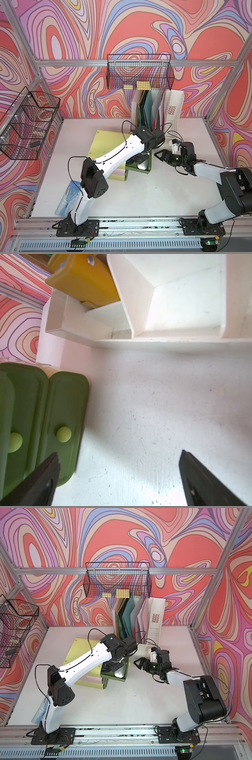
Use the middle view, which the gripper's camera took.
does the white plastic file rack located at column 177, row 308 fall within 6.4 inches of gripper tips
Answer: Yes.
